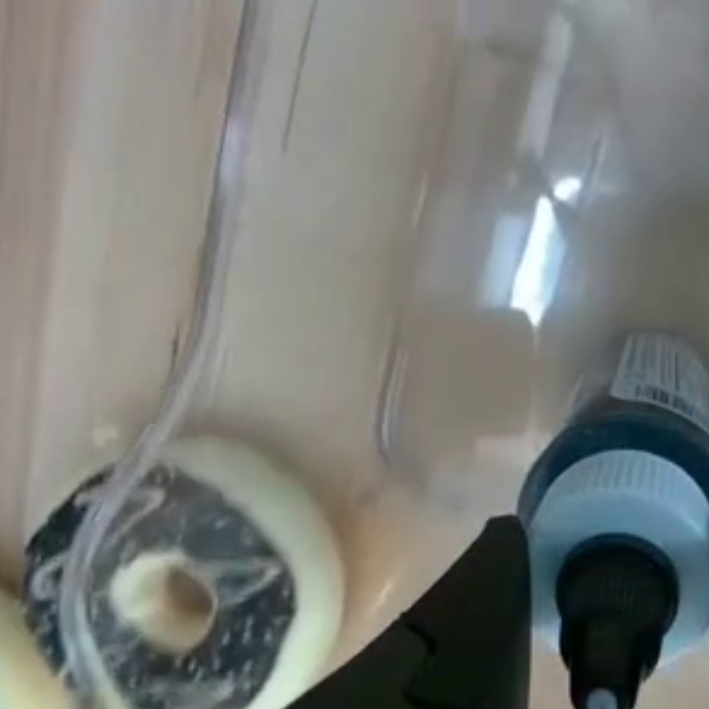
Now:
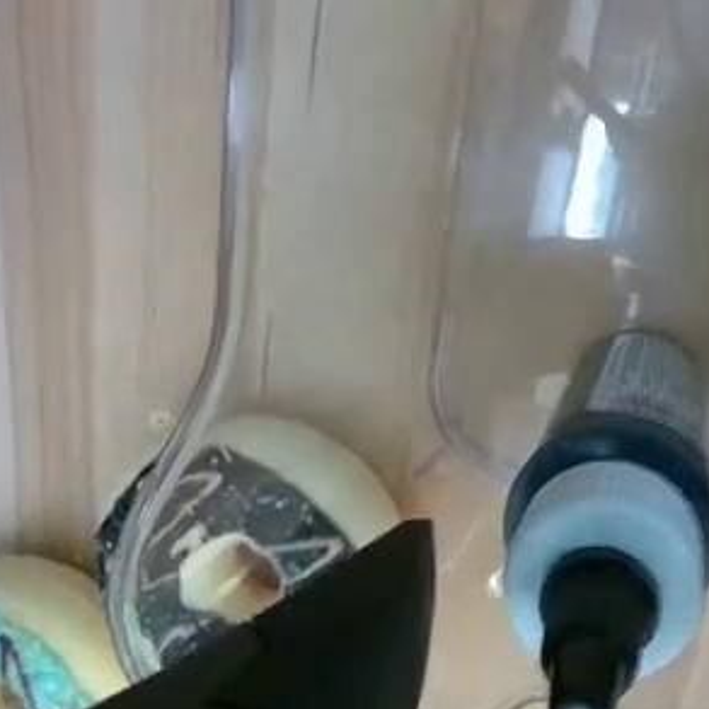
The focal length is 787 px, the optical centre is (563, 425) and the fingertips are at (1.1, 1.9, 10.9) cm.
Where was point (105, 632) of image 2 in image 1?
[24, 647]
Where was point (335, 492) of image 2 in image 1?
[276, 516]
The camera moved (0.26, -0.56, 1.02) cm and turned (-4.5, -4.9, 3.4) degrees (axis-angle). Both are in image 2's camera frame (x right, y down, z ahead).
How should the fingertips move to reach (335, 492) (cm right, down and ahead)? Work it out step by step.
Same point in image 1: (276, 516)
Lens distortion: small
Corrected for the turn = (276, 516) rotated by (4.5, 4.9, -3.4) degrees = (356, 467)
Parallax in y = 467 − 492 = -25 px
Pixels from centre = 467 − 425 = 42 px
Depth = (focal length × move down − pixels from centre × move ahead) / parallax = (787 × (-0.56) − 42 × 1.02) / (-25) = (-440.72 − 42.84) / (-25) = -483.56 / (-25) = 19.3 cm
Right of the camera = (x − centre x) × depth / focal length = (335 − 563) × 19.3 / 787 = -5.6 cm
Down from the camera = (y − centre y) × depth / focal length = (492 − 425) × 19.3 / 787 = 1.6 cm
From the fingertips = (right, down, depth) − fingertips = (-5.6, 1.6, 19.3) − (1.1, 1.9, 10.9) = (-6.7, -0.3, 8.4) cm
Between the fingers? no
